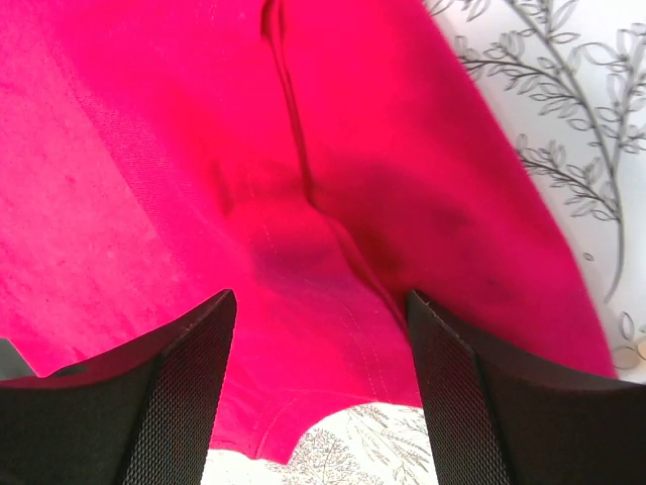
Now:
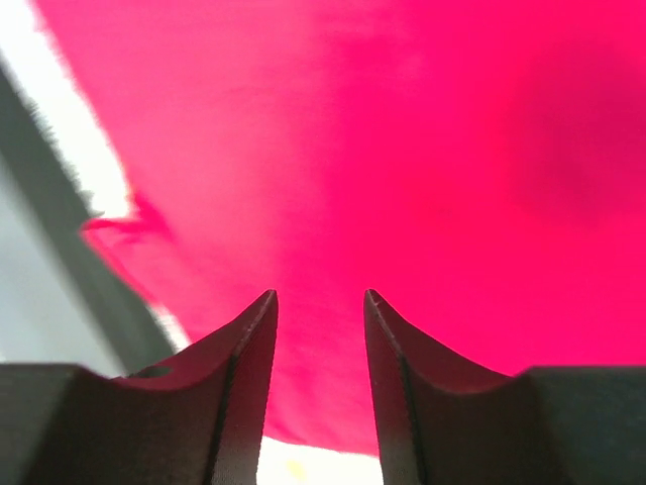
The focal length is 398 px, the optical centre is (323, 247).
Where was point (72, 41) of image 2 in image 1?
out of view
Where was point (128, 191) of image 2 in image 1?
out of view
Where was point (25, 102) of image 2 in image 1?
out of view
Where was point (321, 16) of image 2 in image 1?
out of view
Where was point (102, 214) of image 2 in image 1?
out of view
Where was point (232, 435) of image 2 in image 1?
on the gripper
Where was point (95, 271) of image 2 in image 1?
out of view
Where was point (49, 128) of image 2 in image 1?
out of view
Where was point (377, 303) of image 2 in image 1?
on the gripper
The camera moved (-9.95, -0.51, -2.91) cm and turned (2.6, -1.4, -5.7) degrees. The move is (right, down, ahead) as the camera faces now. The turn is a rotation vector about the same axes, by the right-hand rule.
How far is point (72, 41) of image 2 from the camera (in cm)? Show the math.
Same point in image 1: out of view, so can't triangulate
Depth ≈ 27.0 cm
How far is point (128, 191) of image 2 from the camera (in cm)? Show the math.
Same point in image 1: out of view, so can't triangulate
Depth ≈ 30.3 cm
